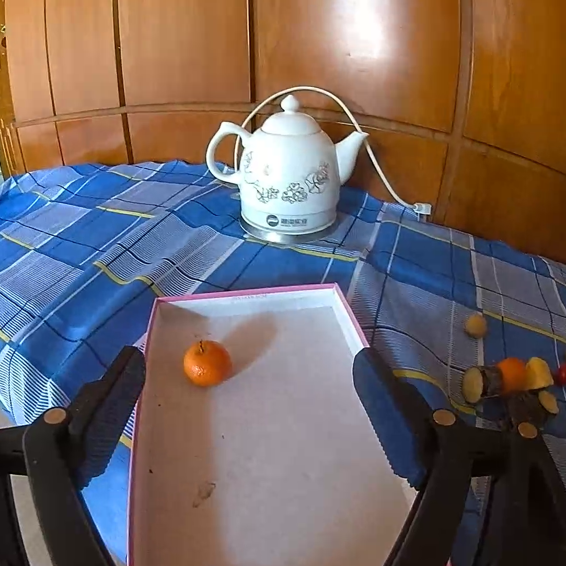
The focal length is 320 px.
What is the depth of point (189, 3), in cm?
50.7
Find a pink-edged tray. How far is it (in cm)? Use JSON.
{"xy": [261, 474], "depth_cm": 19.3}
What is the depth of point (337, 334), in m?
0.303
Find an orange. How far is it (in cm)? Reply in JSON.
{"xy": [208, 366], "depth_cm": 24.4}
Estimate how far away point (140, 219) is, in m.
0.527
